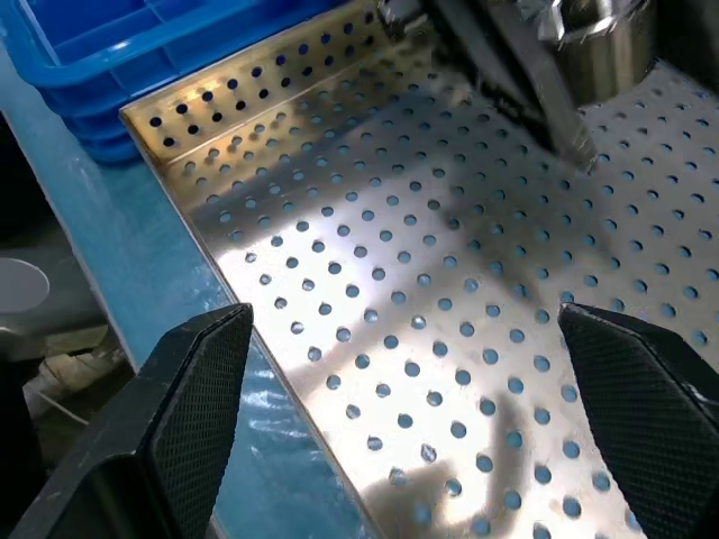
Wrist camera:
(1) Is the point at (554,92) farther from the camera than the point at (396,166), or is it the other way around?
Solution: the point at (396,166)
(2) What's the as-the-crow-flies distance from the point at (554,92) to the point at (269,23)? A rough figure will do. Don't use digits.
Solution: seventeen centimetres
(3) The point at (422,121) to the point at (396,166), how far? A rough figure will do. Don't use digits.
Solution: four centimetres
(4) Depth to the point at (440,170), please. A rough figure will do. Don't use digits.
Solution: twenty-three centimetres
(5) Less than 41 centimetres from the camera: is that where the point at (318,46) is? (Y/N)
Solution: Y
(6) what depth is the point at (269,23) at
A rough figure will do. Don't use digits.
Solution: twenty-two centimetres
